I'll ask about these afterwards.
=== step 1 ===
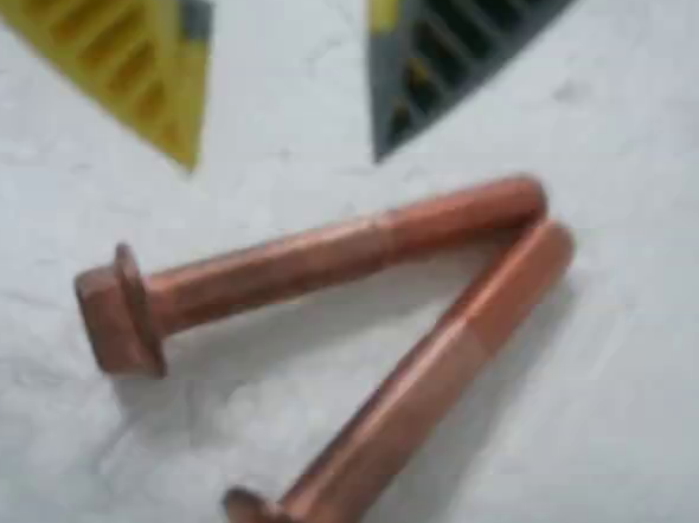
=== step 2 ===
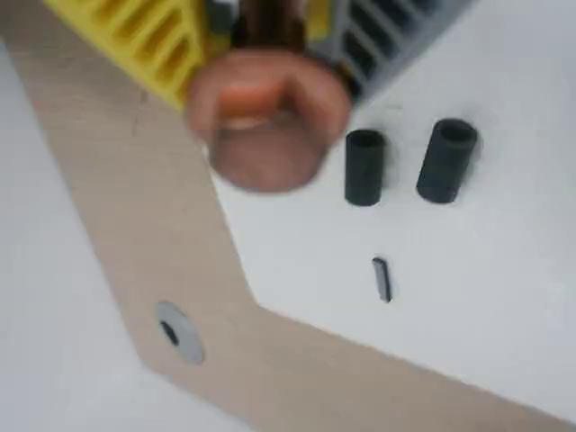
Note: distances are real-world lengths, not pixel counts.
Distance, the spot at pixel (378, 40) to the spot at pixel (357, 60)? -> Approx. 6 mm
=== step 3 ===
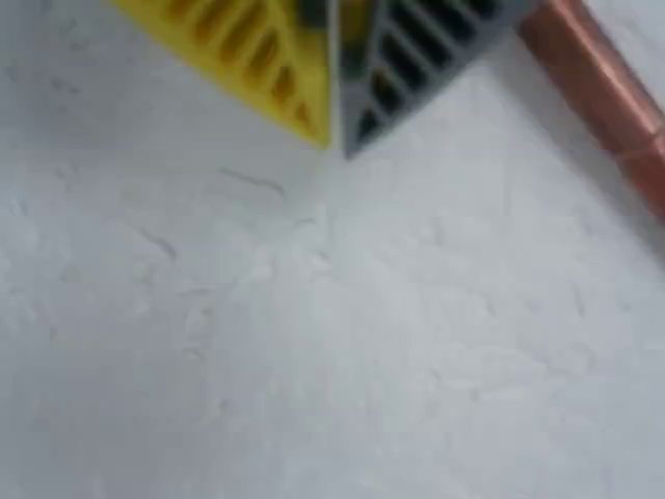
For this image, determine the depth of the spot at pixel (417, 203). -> Approx. 133 mm
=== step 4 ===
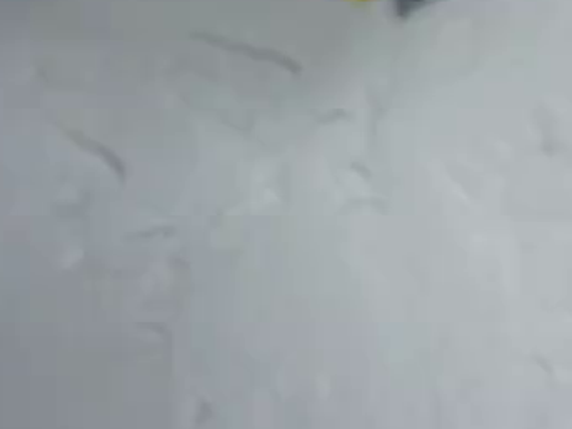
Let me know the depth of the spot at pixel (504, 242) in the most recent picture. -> Approx. 136 mm
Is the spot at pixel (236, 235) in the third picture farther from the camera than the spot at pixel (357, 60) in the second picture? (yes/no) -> Yes
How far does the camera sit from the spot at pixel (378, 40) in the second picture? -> Approx. 74 mm
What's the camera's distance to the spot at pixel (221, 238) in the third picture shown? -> Approx. 129 mm
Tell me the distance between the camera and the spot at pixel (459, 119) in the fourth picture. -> Approx. 133 mm
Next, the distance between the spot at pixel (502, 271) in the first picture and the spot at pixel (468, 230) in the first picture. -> Approx. 17 mm
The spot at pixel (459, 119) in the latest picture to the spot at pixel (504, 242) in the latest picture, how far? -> Approx. 24 mm
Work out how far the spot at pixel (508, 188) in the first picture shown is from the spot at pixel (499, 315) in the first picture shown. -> Approx. 39 mm
